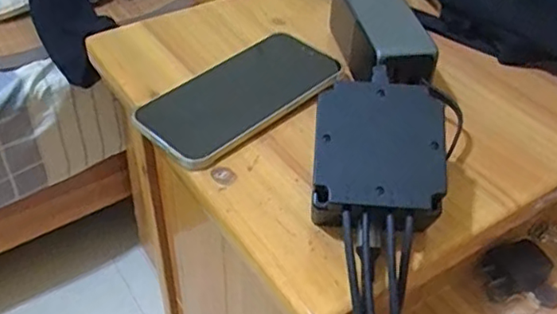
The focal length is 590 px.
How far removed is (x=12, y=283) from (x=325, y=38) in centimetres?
93.0

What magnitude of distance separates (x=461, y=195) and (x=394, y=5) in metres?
0.169

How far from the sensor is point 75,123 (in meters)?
1.045

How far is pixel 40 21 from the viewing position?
45.00 inches

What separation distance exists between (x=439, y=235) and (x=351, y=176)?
79 mm

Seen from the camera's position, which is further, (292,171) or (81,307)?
(81,307)

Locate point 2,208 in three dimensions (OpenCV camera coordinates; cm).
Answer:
(-49.5, 9.2, 106.2)

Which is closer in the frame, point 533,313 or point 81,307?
point 533,313

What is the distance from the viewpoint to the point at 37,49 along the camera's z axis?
1020 mm

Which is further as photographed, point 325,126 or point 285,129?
point 285,129

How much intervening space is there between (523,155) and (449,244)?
11.2cm

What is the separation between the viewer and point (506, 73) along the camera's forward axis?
508 mm

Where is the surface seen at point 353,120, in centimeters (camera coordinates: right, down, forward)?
(4.4, -2.1, 34.8)

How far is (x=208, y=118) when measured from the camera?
0.432 metres

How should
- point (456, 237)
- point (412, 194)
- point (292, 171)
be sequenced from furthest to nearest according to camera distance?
point (292, 171) > point (456, 237) > point (412, 194)

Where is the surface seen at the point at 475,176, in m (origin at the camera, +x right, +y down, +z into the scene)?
(0.136, 0.014, 0.409)

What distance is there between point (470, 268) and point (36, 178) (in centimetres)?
83.8

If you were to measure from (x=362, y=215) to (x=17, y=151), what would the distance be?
0.832 metres

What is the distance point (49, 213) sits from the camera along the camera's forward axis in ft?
3.761

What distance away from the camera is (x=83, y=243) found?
1242 mm

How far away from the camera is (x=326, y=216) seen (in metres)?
0.370

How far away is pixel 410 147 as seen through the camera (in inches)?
13.40

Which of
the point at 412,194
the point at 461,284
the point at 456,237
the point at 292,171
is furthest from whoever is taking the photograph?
the point at 461,284
